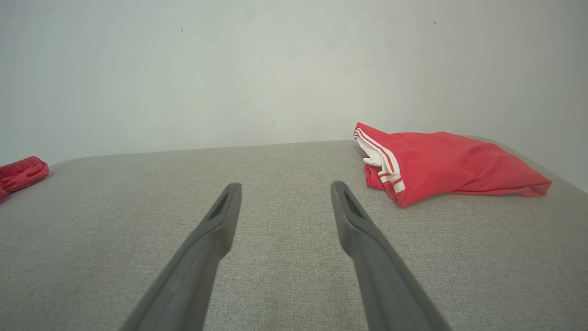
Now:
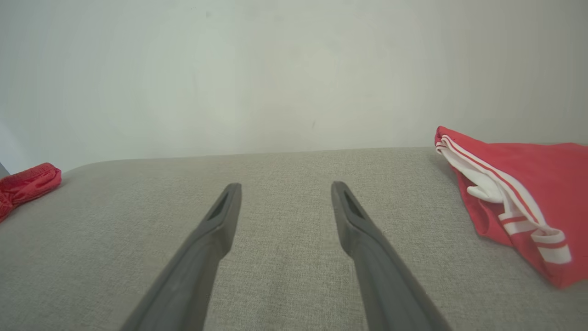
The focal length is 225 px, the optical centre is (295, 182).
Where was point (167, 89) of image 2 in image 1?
[144, 93]
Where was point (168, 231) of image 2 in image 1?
[160, 199]
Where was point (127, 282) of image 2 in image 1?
[133, 229]
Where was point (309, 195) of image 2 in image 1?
[266, 171]
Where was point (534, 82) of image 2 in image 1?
[436, 91]
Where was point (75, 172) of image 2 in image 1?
[60, 165]
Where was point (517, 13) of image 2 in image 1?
[420, 40]
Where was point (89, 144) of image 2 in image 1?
[62, 144]
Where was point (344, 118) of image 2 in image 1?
[299, 120]
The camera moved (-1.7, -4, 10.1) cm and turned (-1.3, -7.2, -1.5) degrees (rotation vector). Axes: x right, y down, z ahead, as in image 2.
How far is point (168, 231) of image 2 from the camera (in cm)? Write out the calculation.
In image 1: (160, 199)
Lens distortion: small
Without the rotation = (160, 199) rotated by (1.3, 7.2, 1.5) degrees = (196, 190)
Parallax in y = 190 - 231 = -41 px
Pixels from centre = 190 - 182 = 8 px
Depth = (focal length × move down - pixels from centre × move ahead) / parallax = (225 × (-4) - 8 × 10.1) / (-41) = (-900 - 80.8) / (-41) = -980.8 / (-41) = 23.9 cm
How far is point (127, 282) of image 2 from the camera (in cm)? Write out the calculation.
In image 1: (133, 229)
Lens distortion: small
Without the rotation = (133, 229) rotated by (1.3, 7.2, 1.5) degrees = (172, 217)
Parallax in y = 217 - 282 = -65 px
Pixels from centre = 217 - 182 = 35 px
Depth = (focal length × move down - pixels from centre × move ahead) / parallax = (225 × (-4) - 35 × 10.1) / (-65) = (-900 - 353.5) / (-65) = -1253.5 / (-65) = 19.3 cm
